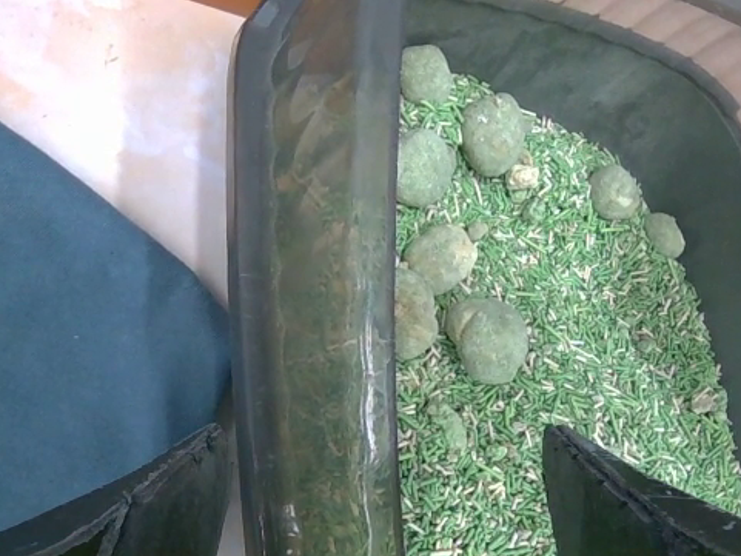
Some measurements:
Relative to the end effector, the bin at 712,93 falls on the right.
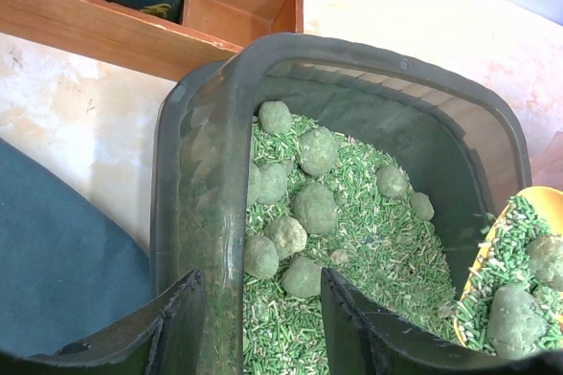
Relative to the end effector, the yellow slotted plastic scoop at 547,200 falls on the right.
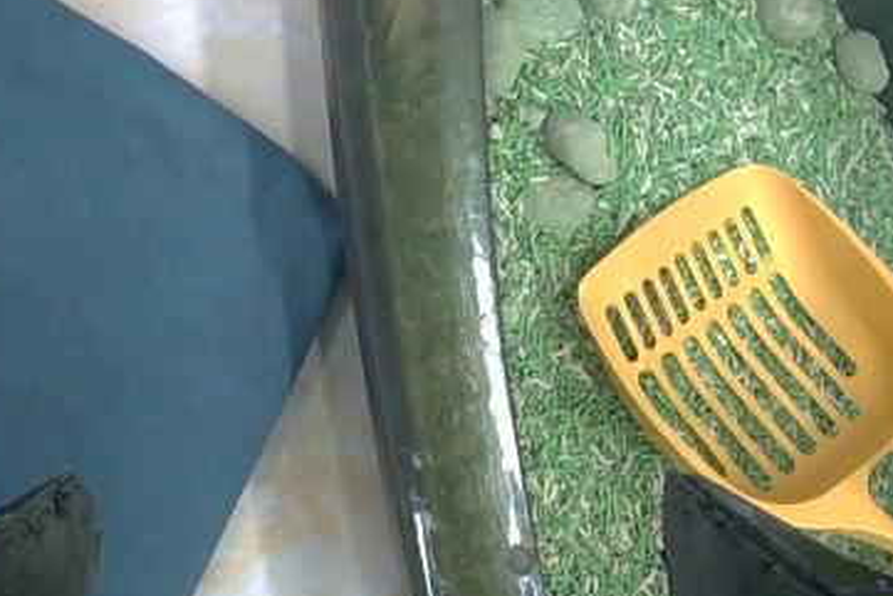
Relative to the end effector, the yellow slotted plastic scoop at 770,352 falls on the right.
